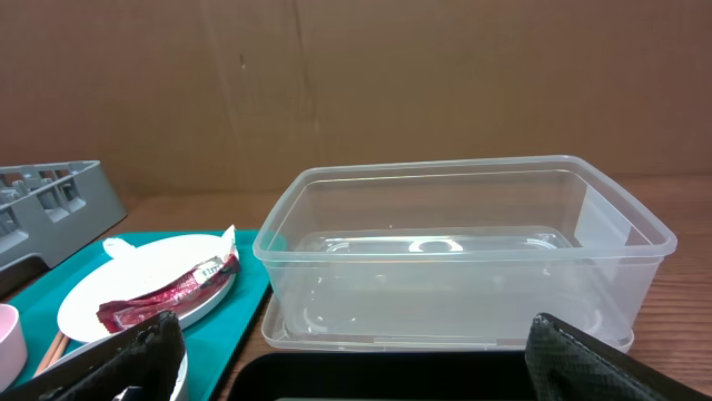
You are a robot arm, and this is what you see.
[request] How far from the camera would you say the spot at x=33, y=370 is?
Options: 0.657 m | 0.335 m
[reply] 0.335 m
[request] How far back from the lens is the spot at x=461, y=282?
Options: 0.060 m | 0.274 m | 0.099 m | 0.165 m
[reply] 0.274 m
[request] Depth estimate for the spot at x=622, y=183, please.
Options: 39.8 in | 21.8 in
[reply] 21.8 in
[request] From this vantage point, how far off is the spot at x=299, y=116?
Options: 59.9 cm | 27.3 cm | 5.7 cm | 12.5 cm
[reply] 59.9 cm
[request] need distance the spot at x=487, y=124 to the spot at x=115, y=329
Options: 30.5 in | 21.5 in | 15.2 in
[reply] 21.5 in
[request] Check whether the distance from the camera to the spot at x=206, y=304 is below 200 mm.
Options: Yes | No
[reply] No
